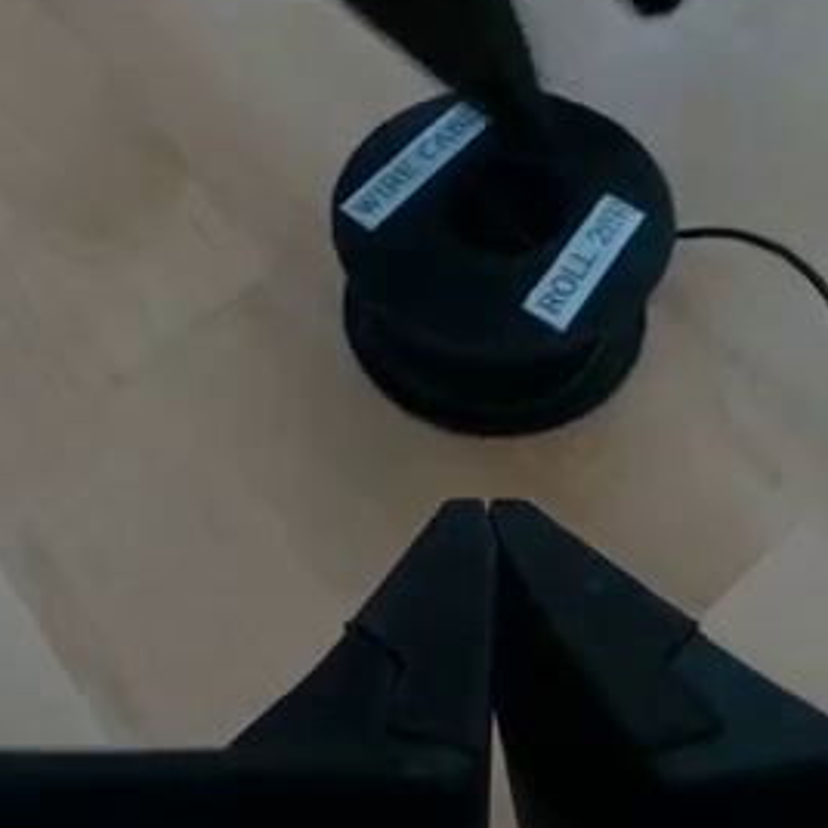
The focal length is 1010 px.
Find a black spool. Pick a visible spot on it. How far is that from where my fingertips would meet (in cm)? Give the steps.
Where the fingertips would meet: pixel (495, 536), depth: about 10.9 cm
Black spool: pixel (514, 242), depth: about 20.5 cm
Ahead = object depth - fingertip depth = 20.5 - 10.9 = 9.6 cm
Right of the fingertips: about 1.3 cm
Down from the fingertips: about -4.3 cm
Straight-line distance = sqrt(ahead^2 + right^2 + down^2) = sqrt(9.6^2 + 1.3^2 + (-4.3)^2) = 10.6 cm
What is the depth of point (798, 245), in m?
0.239
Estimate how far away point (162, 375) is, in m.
0.226
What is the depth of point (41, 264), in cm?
24.3
